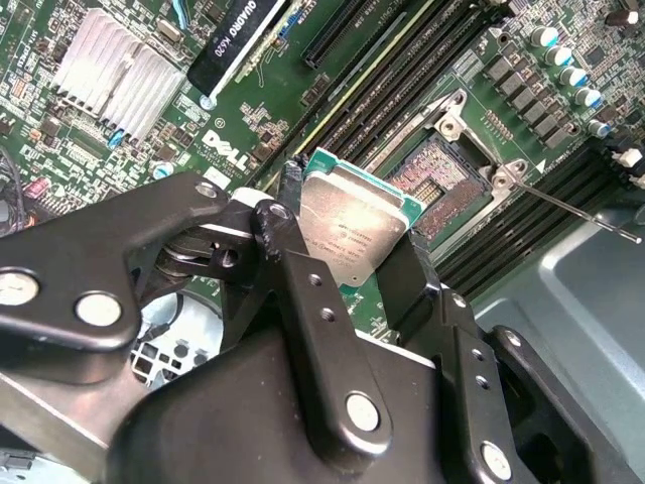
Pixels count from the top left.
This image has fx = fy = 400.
the spot at (512, 201) minus the spot at (404, 325) depth (millimeters): 106
distance camera to the spot at (91, 93) (millimeters): 181
line length the spot at (512, 201) to the spot at (403, 88) (millimeters): 96
the spot at (286, 350) ↔ the spot at (183, 203) distance (millimeters): 44
depth of the spot at (183, 203) (millimeters): 96
